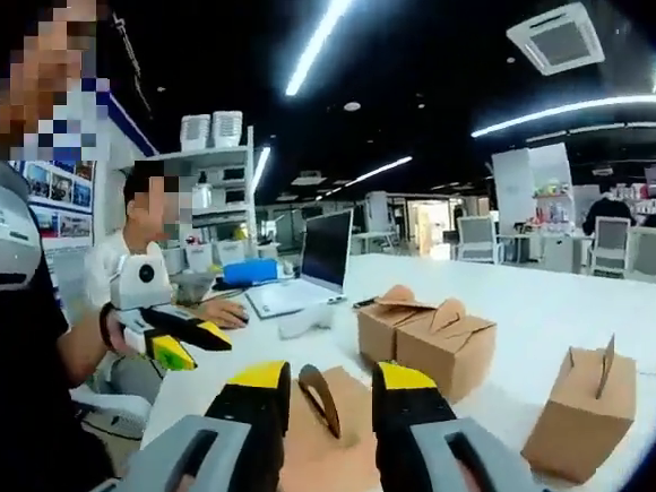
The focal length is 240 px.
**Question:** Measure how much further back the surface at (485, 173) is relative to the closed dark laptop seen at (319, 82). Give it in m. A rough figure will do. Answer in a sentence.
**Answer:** There isn't a closed dark laptop in this view.

**Question:** How far away does the laptop sit from the point where this was shot? Give it in m. A rough figure will do. Answer in a sentence.
**Answer:** From the lens, the laptop is about 0.8 m away.

